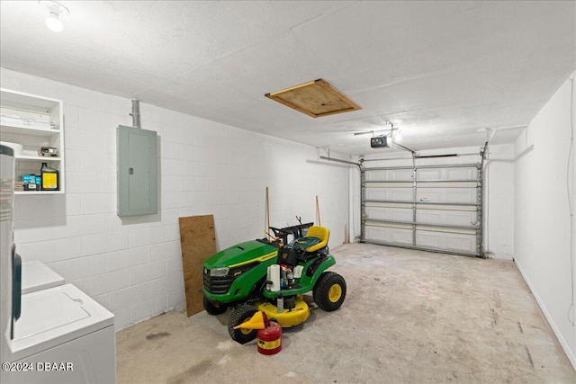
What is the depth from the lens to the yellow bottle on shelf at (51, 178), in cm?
216.6
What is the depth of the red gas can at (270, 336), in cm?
237.1
